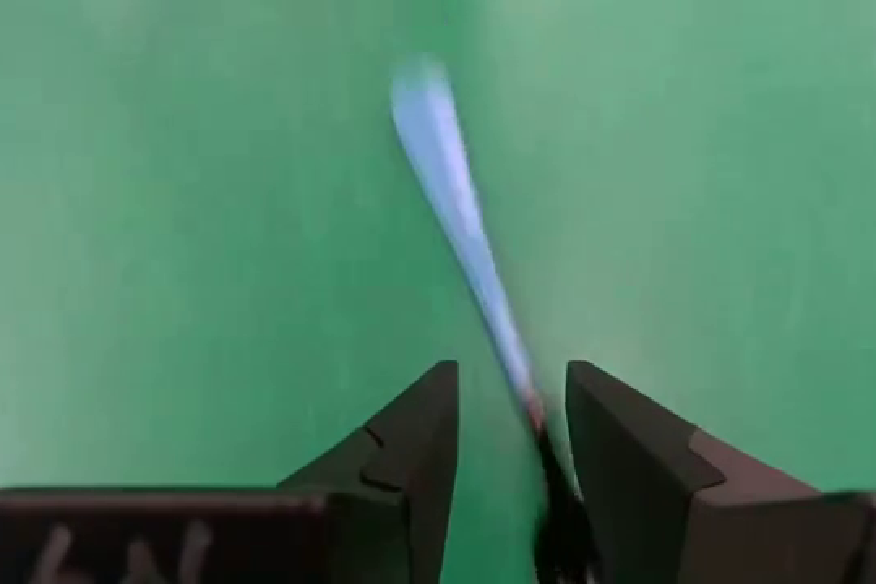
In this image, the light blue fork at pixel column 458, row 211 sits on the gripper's left.
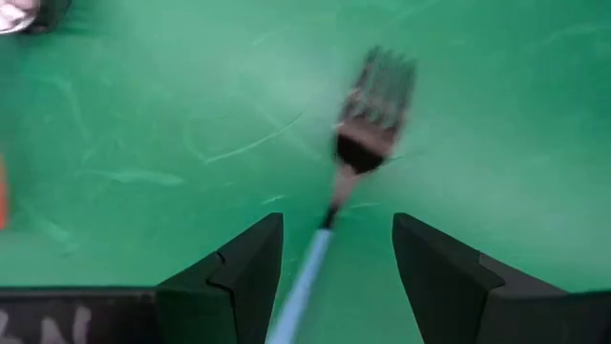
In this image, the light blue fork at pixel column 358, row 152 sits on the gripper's right.
